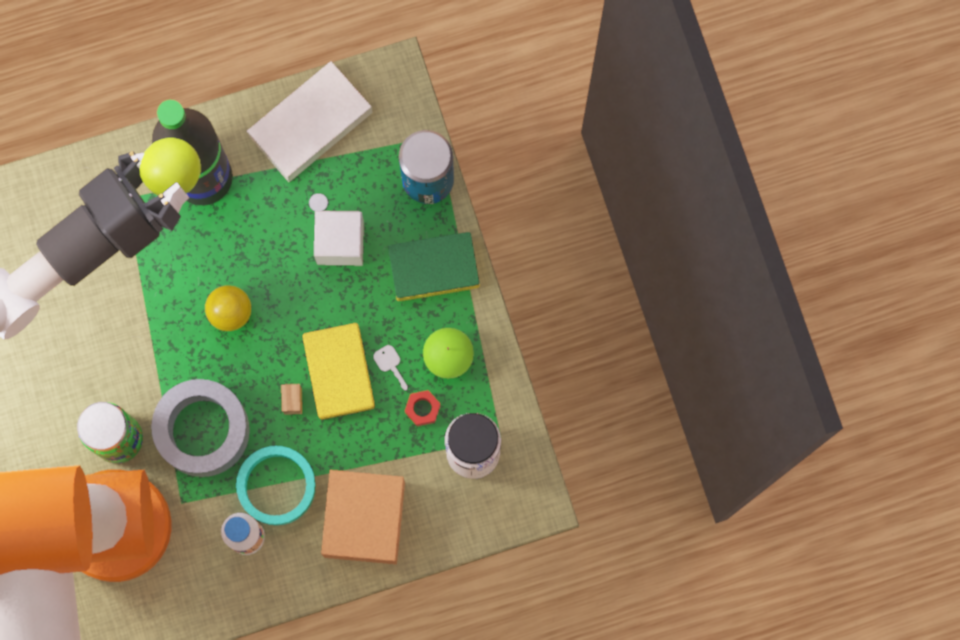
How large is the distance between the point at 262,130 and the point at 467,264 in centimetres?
31.1

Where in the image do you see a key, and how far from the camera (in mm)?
[389, 362], 2739 mm

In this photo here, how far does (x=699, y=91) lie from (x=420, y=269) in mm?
449

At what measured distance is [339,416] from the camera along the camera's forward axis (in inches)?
107.43

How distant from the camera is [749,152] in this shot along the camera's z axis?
11.917 feet

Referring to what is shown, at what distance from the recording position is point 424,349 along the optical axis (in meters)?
2.708

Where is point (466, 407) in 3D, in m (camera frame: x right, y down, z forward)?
(-0.017, 0.109, 2.733)

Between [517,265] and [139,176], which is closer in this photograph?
[139,176]

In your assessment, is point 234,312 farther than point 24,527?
Yes

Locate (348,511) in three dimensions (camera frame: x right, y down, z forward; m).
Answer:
(-0.159, 0.231, 2.647)

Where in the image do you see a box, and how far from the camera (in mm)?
(363,517), 2645 mm

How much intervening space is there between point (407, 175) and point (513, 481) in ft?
1.316

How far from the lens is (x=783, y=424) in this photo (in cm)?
264.2

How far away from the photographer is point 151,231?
2411mm

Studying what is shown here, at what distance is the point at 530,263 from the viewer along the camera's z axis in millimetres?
3598

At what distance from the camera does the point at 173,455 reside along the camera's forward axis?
8.771ft

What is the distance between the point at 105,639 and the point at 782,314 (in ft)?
3.026

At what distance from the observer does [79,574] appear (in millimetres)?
2696

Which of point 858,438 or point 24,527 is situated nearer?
point 24,527
